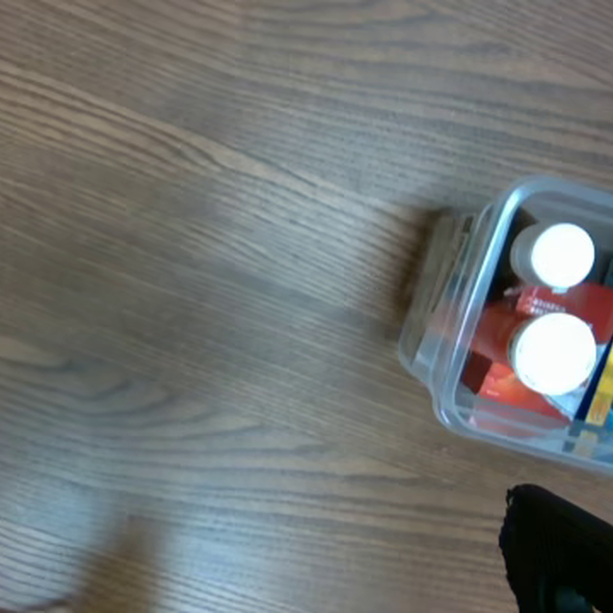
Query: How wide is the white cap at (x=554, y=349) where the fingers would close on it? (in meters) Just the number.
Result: 0.037
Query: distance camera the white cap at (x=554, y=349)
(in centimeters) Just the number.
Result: 22.7
